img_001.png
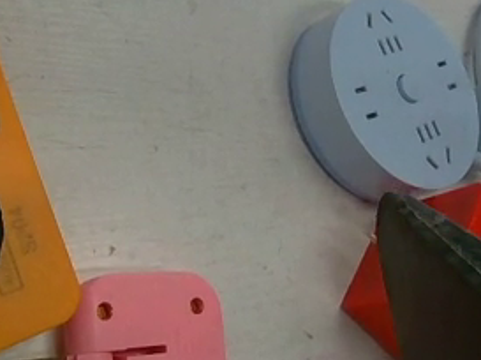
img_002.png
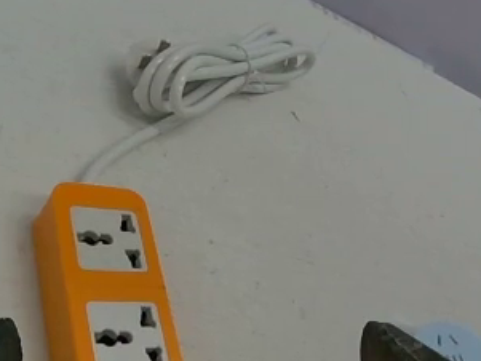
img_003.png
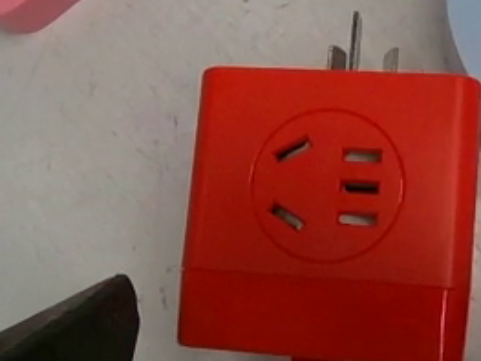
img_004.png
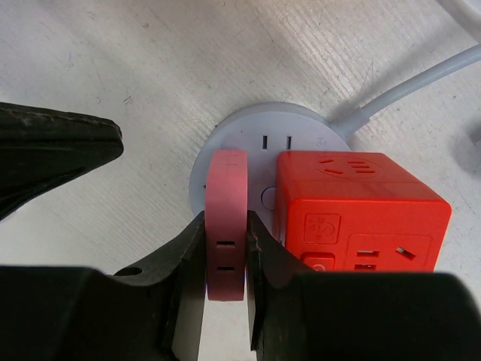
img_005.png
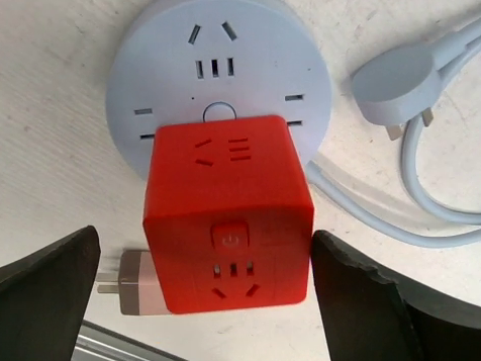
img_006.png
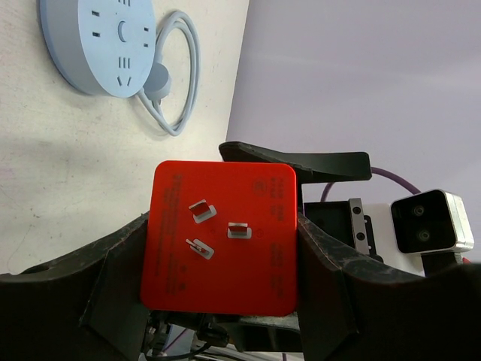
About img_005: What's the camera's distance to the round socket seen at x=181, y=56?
It's about 6.3 inches away.
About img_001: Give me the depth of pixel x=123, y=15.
11.2 inches.
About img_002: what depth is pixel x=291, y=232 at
16.2 inches, roughly.
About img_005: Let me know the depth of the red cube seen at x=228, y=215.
Maybe 5.2 inches.
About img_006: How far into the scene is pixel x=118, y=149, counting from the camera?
The camera is 11.8 inches from pixel x=118, y=149.
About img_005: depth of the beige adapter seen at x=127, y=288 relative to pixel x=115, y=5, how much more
Just about 3.0 inches.
